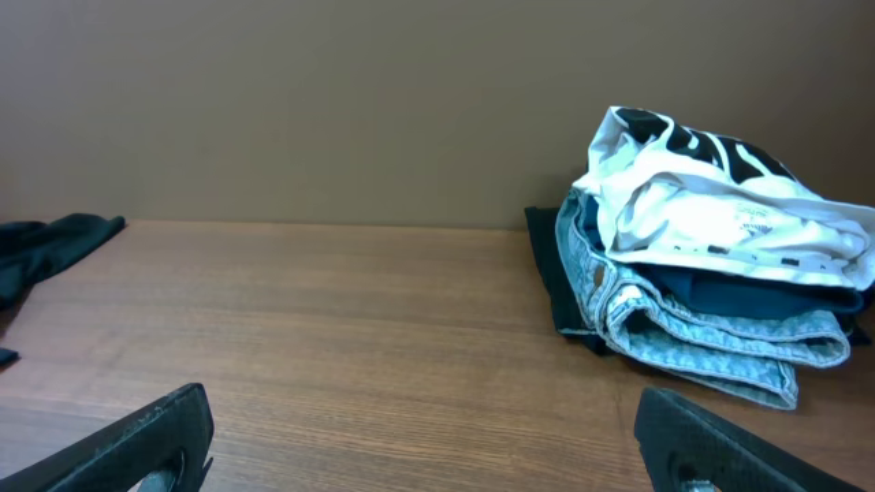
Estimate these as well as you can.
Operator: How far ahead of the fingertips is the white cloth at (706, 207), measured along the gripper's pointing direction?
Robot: about 25.8cm
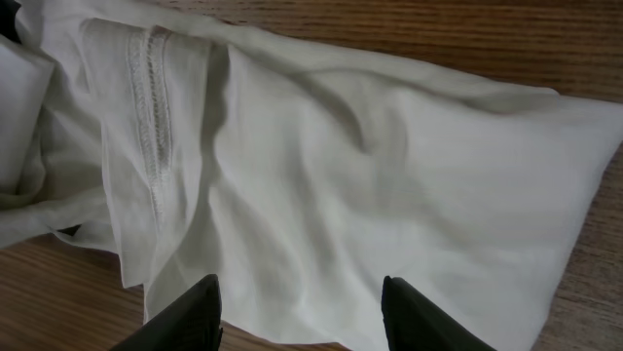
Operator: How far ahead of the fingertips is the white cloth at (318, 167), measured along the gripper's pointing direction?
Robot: about 6.6cm
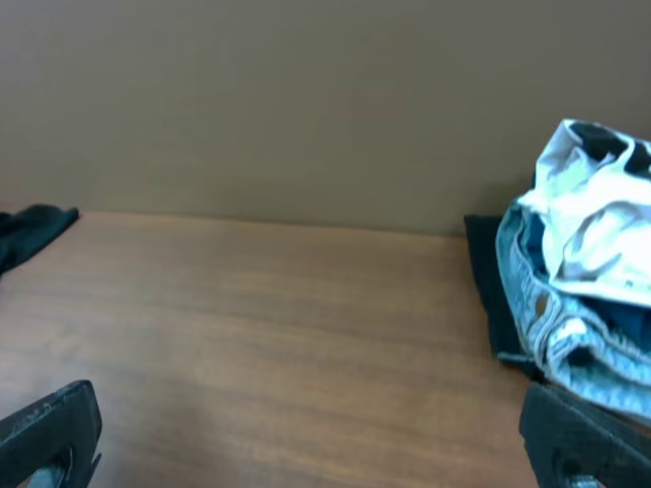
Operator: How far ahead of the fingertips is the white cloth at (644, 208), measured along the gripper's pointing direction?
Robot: about 24.1cm
